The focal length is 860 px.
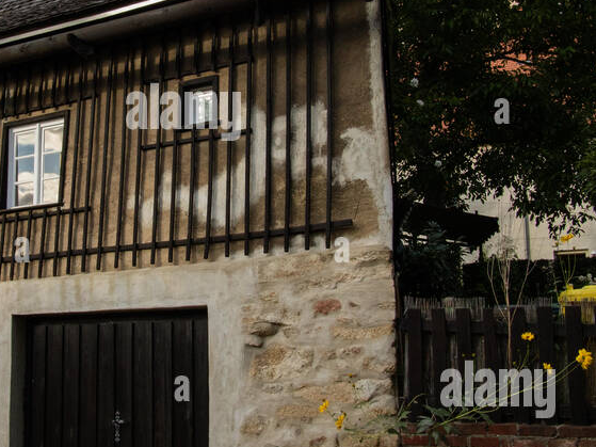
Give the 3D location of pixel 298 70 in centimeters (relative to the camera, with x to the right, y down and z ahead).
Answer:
(-1, -126, 712)

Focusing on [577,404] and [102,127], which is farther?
[102,127]

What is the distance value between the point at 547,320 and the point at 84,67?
15.6ft

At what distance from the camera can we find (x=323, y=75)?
701 cm

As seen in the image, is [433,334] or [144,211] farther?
[144,211]

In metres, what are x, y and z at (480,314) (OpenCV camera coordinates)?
(1.24, 0.62, 6.28)

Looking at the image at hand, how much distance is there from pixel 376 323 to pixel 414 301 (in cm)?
36

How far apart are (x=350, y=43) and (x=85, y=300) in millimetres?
3217

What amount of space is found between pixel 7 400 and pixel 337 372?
10.8 feet

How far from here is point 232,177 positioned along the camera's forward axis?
7181mm

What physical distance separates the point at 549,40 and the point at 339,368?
9126 mm

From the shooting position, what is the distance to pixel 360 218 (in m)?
6.66

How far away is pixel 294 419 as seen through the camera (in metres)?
6.64

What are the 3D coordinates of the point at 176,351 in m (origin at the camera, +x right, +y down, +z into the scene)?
(-1.03, 1.08, 7.31)

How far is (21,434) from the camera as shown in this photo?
26.2 ft

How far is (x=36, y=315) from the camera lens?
8.00 metres

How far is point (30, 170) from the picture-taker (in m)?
8.45

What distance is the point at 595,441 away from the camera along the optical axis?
5.81 m

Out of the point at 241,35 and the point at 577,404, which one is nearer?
the point at 577,404

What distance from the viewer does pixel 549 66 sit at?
13708 millimetres

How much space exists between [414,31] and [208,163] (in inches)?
271
